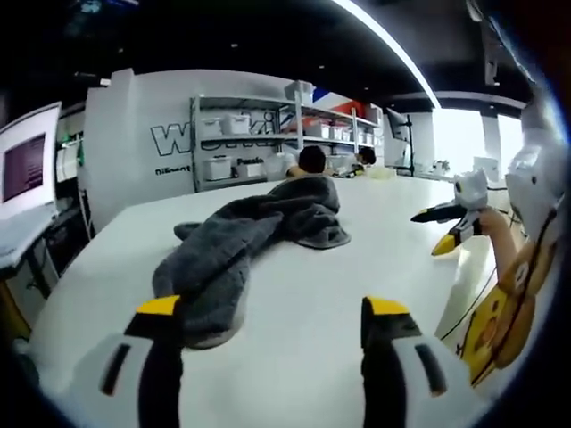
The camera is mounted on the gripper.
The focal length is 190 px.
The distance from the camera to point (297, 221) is 38 centimetres.
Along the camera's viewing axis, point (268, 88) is 282 centimetres out.
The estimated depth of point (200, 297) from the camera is 19 centimetres.
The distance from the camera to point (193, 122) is 219 centimetres.
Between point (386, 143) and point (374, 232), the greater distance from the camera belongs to point (386, 143).
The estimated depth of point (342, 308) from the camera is 19 centimetres.
